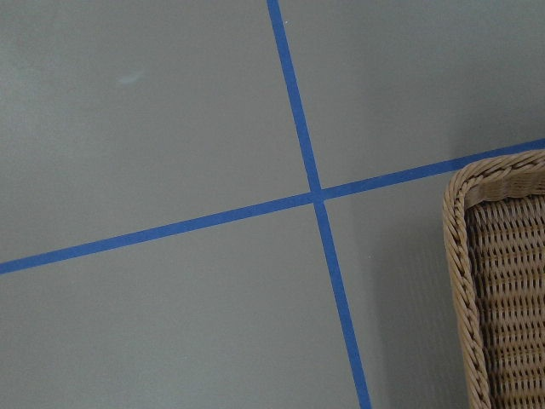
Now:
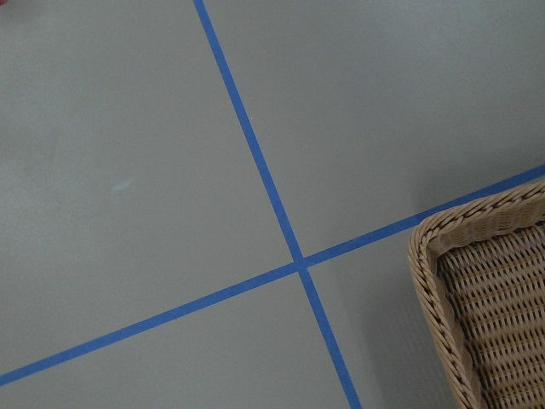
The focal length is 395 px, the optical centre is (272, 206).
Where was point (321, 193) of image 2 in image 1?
[352, 122]
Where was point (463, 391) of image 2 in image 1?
[473, 347]
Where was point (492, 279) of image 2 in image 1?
[518, 240]
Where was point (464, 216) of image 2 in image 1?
[512, 168]
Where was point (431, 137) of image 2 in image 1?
[483, 77]
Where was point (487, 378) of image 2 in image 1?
[490, 337]
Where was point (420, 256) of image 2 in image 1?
[456, 204]
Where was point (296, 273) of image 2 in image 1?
[311, 205]
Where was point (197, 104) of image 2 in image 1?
out of view
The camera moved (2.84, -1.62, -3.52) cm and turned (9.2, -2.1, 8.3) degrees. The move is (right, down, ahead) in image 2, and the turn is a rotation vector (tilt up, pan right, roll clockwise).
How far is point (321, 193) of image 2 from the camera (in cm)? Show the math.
Same point in image 1: (352, 122)
Lens distortion: small
With the camera's turn undone = (352, 122) rotated by (-9.2, 2.1, -8.3) degrees = (357, 175)
Parallax in x = 357 - 321 = 36 px
Pixels from centre = 357 - 272 = 85 px
Depth = (focal length * move right - pixels from centre * move ahead) / parallax = (395 * 2.84 - 85 * (-3.52)) / 36 = (1121.8 - (-299.2)) / 36 = 1421 / 36 = 39.5 cm
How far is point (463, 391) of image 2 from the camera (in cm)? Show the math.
Same point in image 1: (473, 347)
Lens distortion: small
With the camera's turn undone = (473, 347) rotated by (-9.2, 2.1, -8.3) degrees = (531, 392)
Parallax in x = 531 - 463 = 68 px
Pixels from centre = 531 - 272 = 259 px
Depth = (focal length * move right - pixels from centre * move ahead) / parallax = (395 * 2.84 - 259 * (-3.52)) / 68 = (1121.8 - (-911.68)) / 68 = 2033.48 / 68 = 29.9 cm
